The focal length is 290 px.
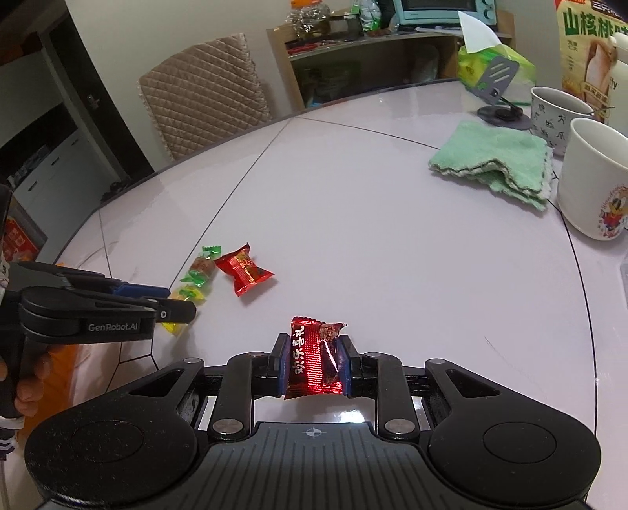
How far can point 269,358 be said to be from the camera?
10.1 cm

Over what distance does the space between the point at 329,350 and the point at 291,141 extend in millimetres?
347

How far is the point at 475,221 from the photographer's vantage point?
222 millimetres

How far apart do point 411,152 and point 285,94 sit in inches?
41.82

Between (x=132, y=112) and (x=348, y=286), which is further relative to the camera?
(x=132, y=112)

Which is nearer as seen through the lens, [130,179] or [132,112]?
[132,112]

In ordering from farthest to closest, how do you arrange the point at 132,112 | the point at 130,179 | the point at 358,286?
the point at 130,179 → the point at 132,112 → the point at 358,286

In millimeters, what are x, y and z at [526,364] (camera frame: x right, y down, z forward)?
(133, 59, 142)

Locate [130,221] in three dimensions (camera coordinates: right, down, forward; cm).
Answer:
(-28.9, -7.8, 39.2)

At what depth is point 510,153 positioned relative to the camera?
0.224 m

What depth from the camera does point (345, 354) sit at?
0.109 meters

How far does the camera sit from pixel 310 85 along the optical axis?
103.0 cm

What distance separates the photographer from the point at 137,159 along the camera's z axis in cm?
254.5

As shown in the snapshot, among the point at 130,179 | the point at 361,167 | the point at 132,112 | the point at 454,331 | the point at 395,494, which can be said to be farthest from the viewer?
the point at 130,179

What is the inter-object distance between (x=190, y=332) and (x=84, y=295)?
4.25 inches

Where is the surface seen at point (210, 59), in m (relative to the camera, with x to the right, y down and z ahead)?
(-0.360, -0.738, 0.776)

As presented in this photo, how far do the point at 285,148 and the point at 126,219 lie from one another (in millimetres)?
280

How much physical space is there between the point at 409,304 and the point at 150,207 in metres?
0.400

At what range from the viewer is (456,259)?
205mm

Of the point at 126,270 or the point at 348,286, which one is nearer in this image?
the point at 348,286

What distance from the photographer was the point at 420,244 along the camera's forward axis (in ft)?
0.730

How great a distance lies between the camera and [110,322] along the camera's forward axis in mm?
135

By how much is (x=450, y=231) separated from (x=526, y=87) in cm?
35.4
